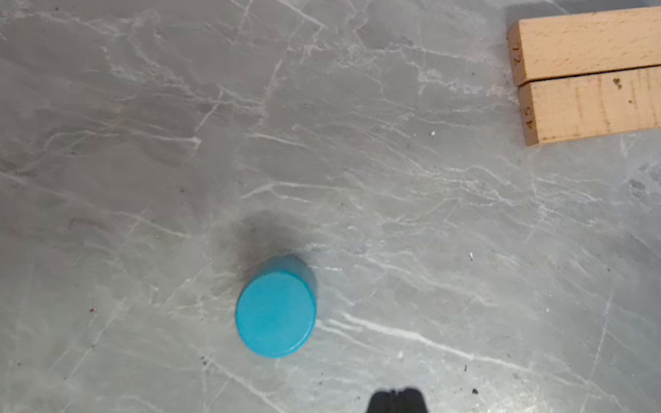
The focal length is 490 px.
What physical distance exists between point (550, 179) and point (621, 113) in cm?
4.0

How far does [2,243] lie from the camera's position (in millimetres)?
216

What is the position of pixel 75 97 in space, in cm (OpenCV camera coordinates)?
(-10.2, -4.3, 21.4)

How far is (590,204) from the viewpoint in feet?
0.692

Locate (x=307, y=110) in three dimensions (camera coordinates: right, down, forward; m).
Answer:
(-0.009, -0.039, 0.212)

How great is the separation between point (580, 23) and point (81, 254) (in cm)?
22.5

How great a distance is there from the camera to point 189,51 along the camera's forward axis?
0.212 m

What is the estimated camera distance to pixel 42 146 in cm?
21.5

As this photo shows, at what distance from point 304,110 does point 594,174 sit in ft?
0.437

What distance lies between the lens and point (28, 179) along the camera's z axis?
0.215 metres

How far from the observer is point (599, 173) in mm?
210

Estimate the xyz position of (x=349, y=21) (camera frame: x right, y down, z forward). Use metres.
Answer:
(0.009, -0.077, 0.210)

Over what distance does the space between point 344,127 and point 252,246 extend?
0.196 ft

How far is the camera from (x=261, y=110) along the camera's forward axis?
212 millimetres

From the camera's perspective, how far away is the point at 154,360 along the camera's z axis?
0.712 feet

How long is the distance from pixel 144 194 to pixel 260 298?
2.69 inches

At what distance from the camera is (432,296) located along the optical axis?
21.4cm

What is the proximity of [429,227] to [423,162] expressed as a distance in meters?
0.026
